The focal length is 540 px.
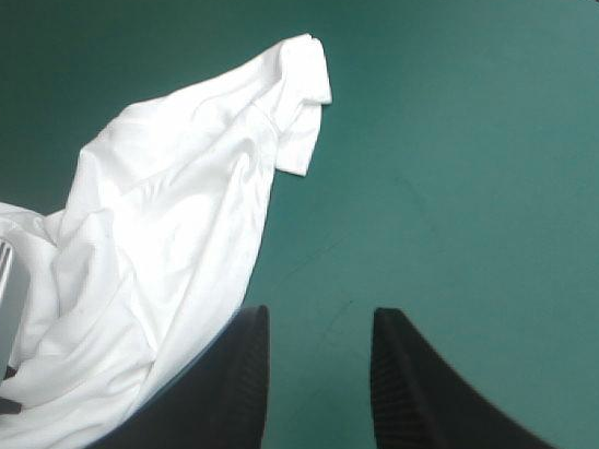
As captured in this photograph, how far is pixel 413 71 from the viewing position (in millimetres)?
453

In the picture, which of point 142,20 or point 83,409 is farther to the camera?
point 142,20

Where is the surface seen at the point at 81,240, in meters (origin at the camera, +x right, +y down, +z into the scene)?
(-0.148, 0.011, 0.373)

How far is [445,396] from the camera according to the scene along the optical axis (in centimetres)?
8.3

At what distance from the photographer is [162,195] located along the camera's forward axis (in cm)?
40.9

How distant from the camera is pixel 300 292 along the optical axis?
0.399 meters

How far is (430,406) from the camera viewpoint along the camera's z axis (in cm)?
8.1

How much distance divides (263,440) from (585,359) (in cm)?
22.7

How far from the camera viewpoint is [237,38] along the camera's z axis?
1.544 ft

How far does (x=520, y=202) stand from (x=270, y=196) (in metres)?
0.194

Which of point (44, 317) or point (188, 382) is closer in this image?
point (188, 382)

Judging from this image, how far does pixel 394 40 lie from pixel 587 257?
23.5cm

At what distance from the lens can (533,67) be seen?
0.450 metres

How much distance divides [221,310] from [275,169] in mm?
118

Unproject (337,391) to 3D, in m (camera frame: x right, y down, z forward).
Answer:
(0.026, 0.115, 0.376)

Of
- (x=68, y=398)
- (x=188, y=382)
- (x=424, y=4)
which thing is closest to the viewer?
(x=188, y=382)

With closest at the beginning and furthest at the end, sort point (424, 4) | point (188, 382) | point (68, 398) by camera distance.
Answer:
point (188, 382) < point (68, 398) < point (424, 4)

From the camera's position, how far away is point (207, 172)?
408 millimetres

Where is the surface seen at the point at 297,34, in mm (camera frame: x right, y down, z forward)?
(-1, -167, 469)

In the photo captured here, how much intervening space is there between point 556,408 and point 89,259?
0.330 m

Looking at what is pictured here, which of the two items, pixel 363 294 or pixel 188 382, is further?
pixel 363 294

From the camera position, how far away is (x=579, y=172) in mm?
419

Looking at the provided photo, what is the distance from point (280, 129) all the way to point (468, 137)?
152 mm
